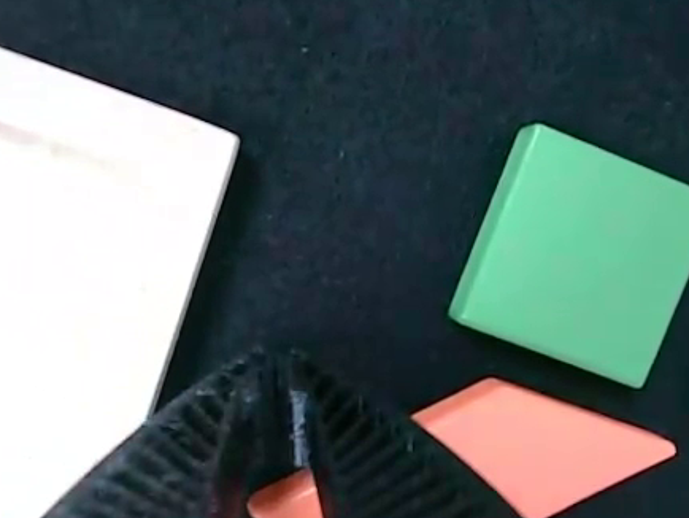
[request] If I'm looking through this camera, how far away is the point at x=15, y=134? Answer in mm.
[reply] 119 mm.
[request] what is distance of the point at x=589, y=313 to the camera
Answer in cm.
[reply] 12.4 cm.
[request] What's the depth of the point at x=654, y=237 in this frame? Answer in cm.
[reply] 12.4 cm.
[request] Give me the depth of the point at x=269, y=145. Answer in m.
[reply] 0.124 m.
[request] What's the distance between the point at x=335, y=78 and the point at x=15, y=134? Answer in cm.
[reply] 5.4 cm.
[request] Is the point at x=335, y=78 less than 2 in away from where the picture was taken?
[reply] No.
